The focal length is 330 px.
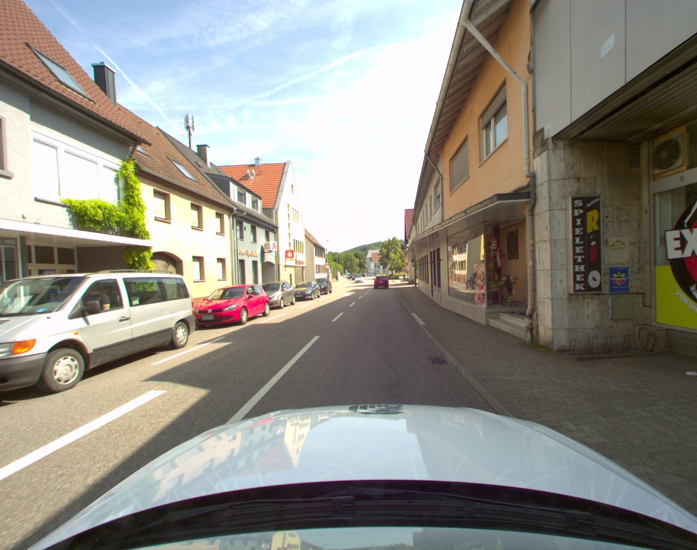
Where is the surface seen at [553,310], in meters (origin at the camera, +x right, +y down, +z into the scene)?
(3.88, 0.66, 5.98)

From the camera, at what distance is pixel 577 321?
19.3 ft

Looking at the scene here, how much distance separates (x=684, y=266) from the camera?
4.41 metres

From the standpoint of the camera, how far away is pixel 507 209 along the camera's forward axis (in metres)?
6.91

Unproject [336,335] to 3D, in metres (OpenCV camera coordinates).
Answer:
(-0.29, 1.61, 8.83)

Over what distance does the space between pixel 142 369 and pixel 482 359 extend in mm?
6042

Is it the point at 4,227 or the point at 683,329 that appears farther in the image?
the point at 4,227

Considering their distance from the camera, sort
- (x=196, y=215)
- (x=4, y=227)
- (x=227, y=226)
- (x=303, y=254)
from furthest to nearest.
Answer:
(x=303, y=254) > (x=227, y=226) > (x=196, y=215) > (x=4, y=227)

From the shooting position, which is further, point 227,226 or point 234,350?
point 227,226

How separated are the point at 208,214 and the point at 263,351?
13966mm

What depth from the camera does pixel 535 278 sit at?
19.8 feet

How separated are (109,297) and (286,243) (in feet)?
91.5

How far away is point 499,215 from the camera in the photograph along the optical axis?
7768mm

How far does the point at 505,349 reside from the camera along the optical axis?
599 cm

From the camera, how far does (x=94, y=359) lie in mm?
5894

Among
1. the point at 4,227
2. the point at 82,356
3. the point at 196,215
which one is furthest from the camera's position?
the point at 196,215

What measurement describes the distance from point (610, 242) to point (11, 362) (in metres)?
9.56

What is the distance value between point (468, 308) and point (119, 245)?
41.6 ft

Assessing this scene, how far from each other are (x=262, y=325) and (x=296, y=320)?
4.44ft

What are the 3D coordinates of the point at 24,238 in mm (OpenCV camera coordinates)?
(-8651, -958, 9544)

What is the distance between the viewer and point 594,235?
5834 millimetres

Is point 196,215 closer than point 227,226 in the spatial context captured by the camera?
Yes

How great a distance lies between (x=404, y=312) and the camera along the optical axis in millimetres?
14344
